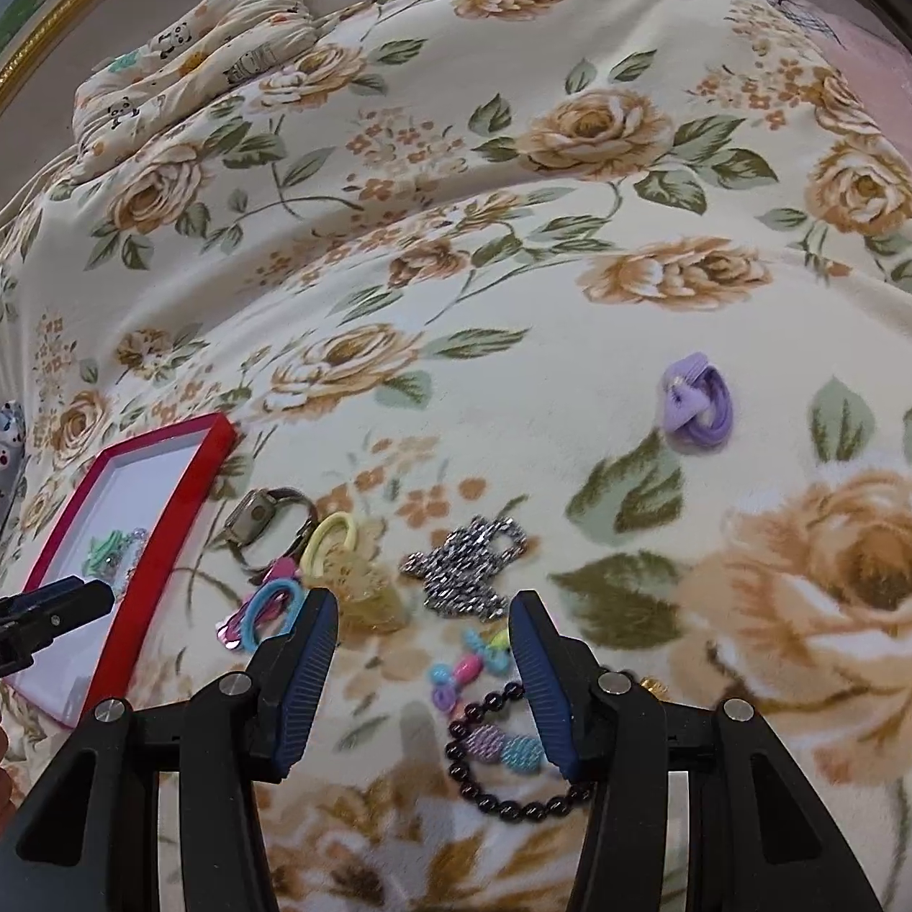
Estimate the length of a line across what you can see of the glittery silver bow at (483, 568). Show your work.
Real size ≈ 5.0 cm
Endpoints: (424, 603), (526, 544)
Size in pixels = √((526 - 424)² + (603 - 544)²) = 118 px
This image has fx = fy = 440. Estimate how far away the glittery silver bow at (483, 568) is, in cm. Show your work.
Distance = focal length × real size / size in pixels = 440 × 5.0 / 118 = 18.6 cm
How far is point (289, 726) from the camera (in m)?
0.073
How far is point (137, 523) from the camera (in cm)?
33.9
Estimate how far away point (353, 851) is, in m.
0.114
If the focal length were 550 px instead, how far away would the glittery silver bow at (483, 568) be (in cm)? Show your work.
Distance = focal length × real size / size in pixels = 550 × 5.0 / 118 = 23.3 cm
